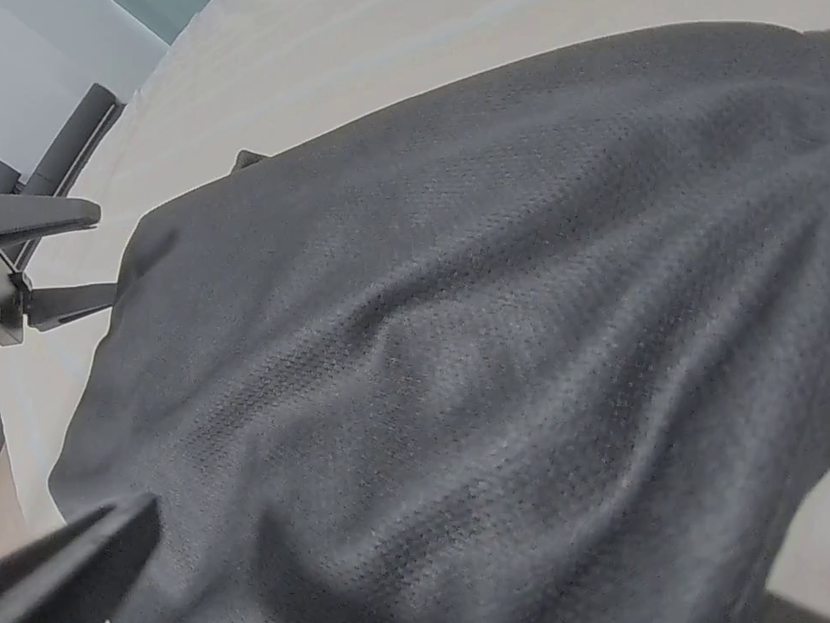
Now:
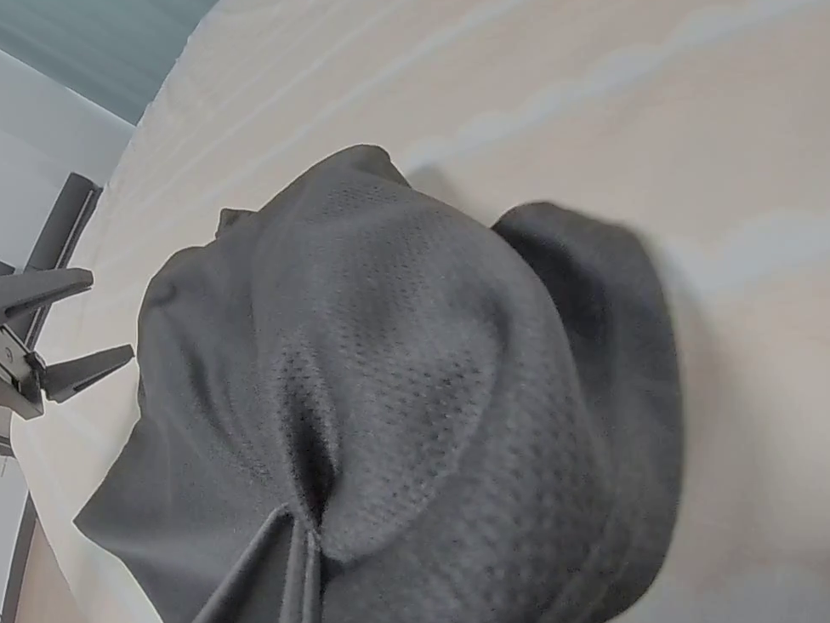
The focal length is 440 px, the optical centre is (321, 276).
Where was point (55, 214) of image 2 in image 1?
[71, 125]
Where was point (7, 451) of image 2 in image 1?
out of view
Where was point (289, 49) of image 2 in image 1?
out of view
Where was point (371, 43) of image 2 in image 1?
out of view
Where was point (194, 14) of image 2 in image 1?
out of view
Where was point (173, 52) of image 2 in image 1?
out of view
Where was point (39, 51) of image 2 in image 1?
out of view
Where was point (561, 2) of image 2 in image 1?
out of view
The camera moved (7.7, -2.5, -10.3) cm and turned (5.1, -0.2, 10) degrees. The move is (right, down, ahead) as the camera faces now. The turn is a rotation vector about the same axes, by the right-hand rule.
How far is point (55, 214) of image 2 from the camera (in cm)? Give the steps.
Same point in image 1: (71, 125)
Lens distortion: too large to triangulate
Depth ≈ 223.7 cm
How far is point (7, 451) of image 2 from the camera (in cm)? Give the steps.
Same point in image 1: out of view, so can't triangulate
Depth ≈ 210.5 cm
